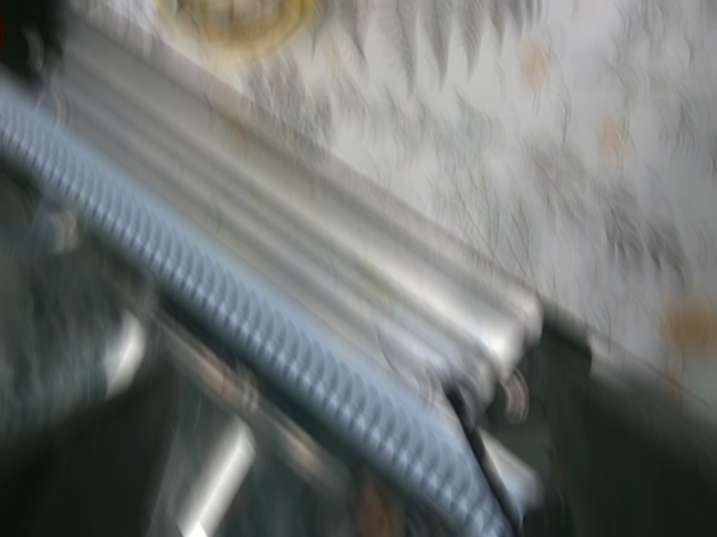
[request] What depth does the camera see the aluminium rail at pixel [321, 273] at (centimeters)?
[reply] approx. 41.5 centimetres
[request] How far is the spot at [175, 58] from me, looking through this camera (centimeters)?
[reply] approx. 45.0 centimetres
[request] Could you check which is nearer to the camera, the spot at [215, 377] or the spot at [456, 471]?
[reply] the spot at [215, 377]
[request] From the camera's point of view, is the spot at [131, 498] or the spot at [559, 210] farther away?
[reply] the spot at [559, 210]
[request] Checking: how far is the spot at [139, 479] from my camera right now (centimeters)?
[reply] approx. 8.2 centimetres
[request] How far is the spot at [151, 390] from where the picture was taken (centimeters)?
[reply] approx. 9.9 centimetres
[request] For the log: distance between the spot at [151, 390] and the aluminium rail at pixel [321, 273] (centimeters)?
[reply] approx. 31.6 centimetres
